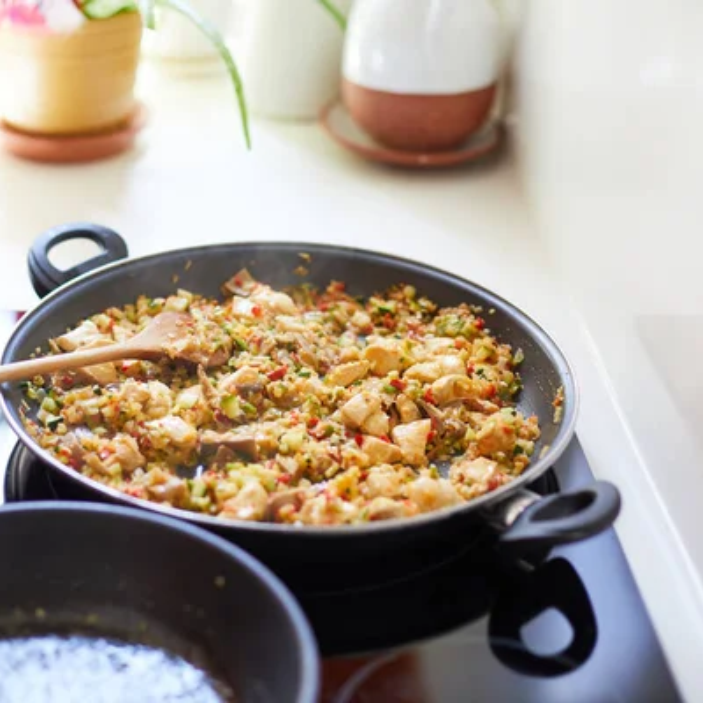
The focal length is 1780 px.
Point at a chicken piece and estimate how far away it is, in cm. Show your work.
Pixel: (88, 371)
Opposite edges: (57, 385), (111, 343)
Size in pixels = √((111 - 57)² + (385 - 343)²) = 68 px
Physical size ≈ 4.1 cm
Distance from the camera = focal length × physical size / size in pixels = 1780 × 4.1 / 68 = 107.3 cm
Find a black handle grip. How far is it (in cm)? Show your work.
Pixel: (565, 517)
Opposite edges: (500, 542), (619, 498)
Size in pixels = √((619 - 500)² + (542 - 498)²) = 127 px
Physical size ≈ 6.3 cm
Distance from the camera = focal length × physical size / size in pixels = 1780 × 6.3 / 127 = 88.3 cm
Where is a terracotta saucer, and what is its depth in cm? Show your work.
Pixel: (406, 159)
Opposite edges: (326, 130), (491, 152)
Size in pixels = √((491 - 326)² + (152 - 130)²) = 166 px
Physical size ≈ 13.1 cm
Distance from the camera = focal length × physical size / size in pixels = 1780 × 13.1 / 166 = 140.5 cm
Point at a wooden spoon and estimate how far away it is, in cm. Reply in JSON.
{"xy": [139, 345], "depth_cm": 105.5}
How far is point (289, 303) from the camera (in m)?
1.128
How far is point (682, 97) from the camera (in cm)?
99.9
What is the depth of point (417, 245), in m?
1.269
